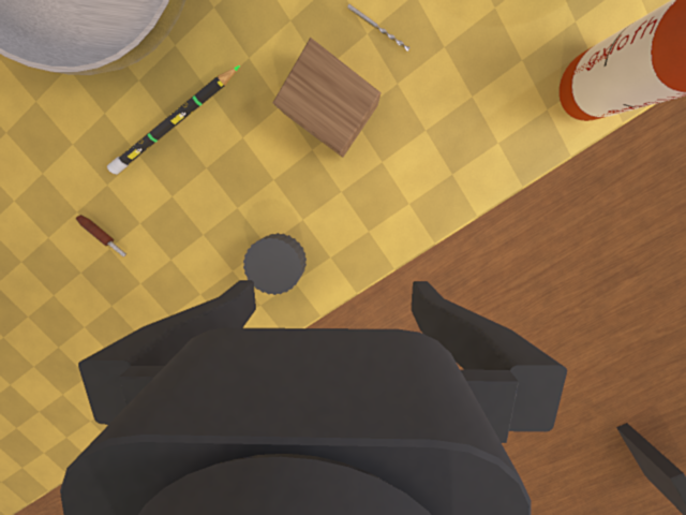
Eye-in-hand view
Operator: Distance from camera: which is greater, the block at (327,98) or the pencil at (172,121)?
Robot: the pencil
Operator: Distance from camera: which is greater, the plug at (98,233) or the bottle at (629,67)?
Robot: the plug
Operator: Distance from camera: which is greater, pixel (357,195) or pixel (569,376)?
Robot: pixel (569,376)
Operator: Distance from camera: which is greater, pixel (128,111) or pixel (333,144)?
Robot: pixel (128,111)
